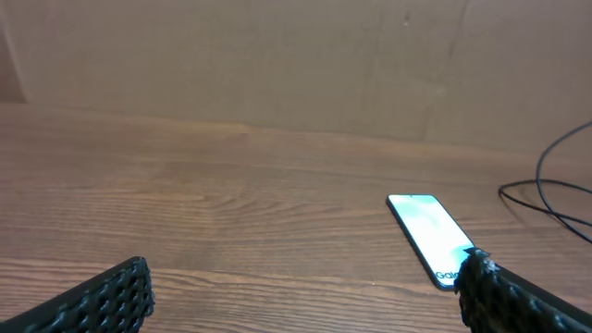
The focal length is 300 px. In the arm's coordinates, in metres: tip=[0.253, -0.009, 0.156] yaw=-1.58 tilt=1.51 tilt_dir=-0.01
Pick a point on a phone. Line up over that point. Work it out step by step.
Phone: at (440, 241)
Going straight down, the gripper lands: below the picture
Gap right in the picture ≈ 0.193 m
Gap up in the picture ≈ 0.202 m
Picture right, in the arm's axes = (cos(yaw), sin(yaw)) = (cos(-1.58), sin(-1.58)) = (-0.009, -1.000)
Picture up, in the arm's axes = (-sin(yaw), cos(yaw)) = (1.000, -0.009)
Move = gap right × picture right + gap up × picture up = 0.193 × (-0.009, -1.000) + 0.202 × (1.000, -0.009) = (0.200, -0.195) m
New position = tip + move = (0.253, -0.009) + (0.200, -0.195) = (0.453, -0.204) m
Distance to move = √(0.200² + (-0.195)²) = 0.279 m
Already lined up (within 0.02 m)? 0.279 ≥ 0.02, so no
